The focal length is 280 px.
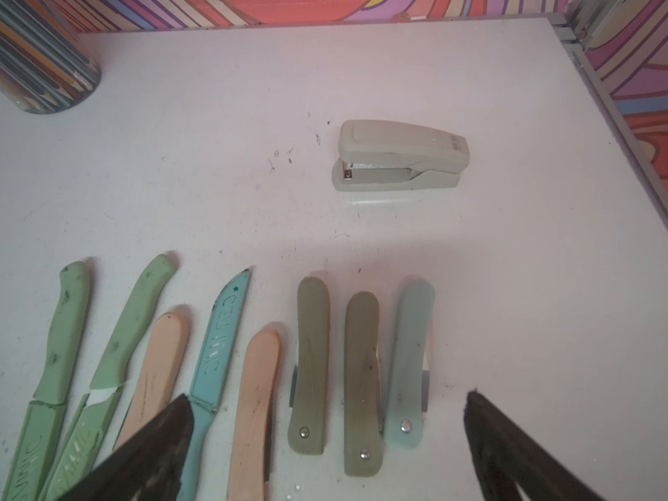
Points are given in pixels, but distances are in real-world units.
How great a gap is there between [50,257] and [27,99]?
0.17 meters

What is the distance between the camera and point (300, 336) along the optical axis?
0.626 feet

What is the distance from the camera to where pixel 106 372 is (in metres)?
0.18

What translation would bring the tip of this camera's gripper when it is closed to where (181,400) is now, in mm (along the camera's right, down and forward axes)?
(-51, -5, -3)

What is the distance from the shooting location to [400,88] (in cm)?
30.7

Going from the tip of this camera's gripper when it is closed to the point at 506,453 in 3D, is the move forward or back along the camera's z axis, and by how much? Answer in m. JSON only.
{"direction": "back", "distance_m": 0.018}

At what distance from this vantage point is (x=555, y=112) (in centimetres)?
30.3

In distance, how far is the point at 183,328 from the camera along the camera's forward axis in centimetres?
19.1

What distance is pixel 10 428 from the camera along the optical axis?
17.1 centimetres

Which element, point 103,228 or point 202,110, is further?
point 202,110

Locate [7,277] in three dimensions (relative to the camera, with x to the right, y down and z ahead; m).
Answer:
(-0.249, 0.019, 0.213)

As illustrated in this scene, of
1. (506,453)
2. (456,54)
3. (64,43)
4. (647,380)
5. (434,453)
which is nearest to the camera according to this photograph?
(506,453)

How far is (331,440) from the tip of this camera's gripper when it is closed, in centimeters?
9.7

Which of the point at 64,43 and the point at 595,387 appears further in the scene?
the point at 64,43

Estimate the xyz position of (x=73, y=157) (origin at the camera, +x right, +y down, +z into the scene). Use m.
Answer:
(-0.242, -0.081, 0.260)

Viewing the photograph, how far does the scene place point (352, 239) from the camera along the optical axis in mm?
230

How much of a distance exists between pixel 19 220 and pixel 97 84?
15.8 centimetres

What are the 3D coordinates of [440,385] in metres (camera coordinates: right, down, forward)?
(0.070, 0.083, 0.187)

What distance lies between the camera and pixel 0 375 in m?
0.18

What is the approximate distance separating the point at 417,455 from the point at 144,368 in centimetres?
17.7

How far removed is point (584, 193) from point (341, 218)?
22.7 cm

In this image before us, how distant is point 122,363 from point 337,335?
0.14m

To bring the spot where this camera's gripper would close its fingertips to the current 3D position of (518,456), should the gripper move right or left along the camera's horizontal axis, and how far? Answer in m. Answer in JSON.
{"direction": "right", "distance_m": 0.047}

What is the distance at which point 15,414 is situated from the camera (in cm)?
17.4

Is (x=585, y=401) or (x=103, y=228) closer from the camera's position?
(x=585, y=401)

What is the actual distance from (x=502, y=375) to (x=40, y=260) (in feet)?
1.15

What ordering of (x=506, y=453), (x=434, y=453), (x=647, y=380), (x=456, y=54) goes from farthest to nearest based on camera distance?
(x=456, y=54)
(x=647, y=380)
(x=434, y=453)
(x=506, y=453)
